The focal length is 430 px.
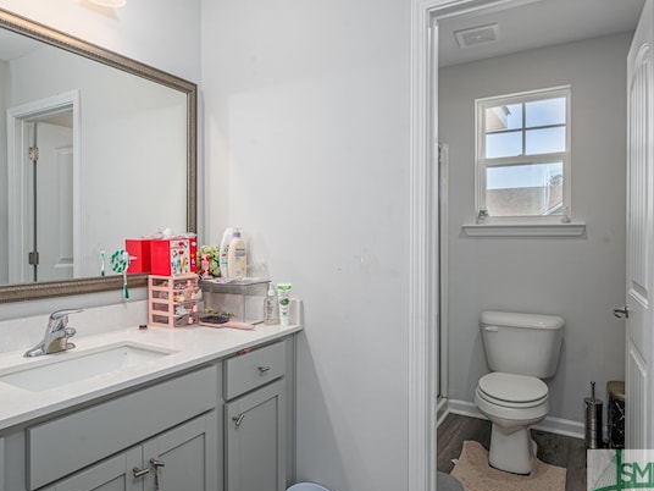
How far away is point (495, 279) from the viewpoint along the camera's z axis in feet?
9.61

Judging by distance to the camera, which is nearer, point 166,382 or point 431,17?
point 166,382

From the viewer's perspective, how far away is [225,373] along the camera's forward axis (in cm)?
149

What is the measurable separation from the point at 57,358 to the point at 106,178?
0.72m

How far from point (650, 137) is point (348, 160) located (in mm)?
1029

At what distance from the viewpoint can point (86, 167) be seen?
1.66 m

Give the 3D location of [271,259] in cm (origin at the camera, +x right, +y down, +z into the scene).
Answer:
(-25, 6, 196)

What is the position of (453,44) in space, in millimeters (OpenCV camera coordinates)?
(790, -1258, 2708)

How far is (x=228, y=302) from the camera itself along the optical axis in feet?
6.74

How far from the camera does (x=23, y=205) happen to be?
148 cm

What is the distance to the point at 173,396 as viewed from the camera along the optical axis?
130 cm

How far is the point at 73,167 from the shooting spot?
1.62m

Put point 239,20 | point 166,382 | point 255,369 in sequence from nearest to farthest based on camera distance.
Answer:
point 166,382 < point 255,369 < point 239,20

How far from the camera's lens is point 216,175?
2112 millimetres

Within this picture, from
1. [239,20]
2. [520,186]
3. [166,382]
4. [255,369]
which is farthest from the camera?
[520,186]

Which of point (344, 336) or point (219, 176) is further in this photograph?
point (219, 176)

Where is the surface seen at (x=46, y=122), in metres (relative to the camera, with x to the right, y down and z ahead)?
(-1.00, -0.44, 1.54)

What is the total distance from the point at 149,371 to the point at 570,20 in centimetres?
273

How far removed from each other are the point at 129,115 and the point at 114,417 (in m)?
1.25

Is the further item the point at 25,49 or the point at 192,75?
the point at 192,75

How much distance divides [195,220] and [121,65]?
73cm

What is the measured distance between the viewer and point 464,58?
293cm

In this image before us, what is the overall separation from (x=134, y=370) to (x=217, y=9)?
173 cm
